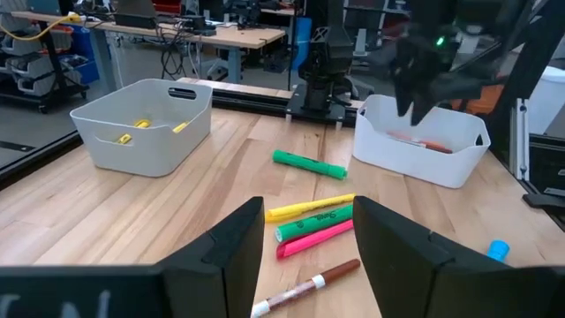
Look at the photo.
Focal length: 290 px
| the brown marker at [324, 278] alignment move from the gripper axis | 2.8 centimeters right, then 14.6 centimeters down. |
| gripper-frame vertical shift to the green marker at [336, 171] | 10.8 centimeters down. |
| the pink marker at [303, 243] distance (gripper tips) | 21.4 centimeters. |
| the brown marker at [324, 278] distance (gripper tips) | 19.4 centimeters. |
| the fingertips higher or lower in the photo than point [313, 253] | Higher. |
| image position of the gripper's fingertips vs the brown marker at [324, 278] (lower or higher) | Higher. |
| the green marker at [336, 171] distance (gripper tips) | 33.4 centimeters. |
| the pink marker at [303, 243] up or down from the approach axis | Down. |
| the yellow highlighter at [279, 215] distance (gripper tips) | 25.1 centimeters. |
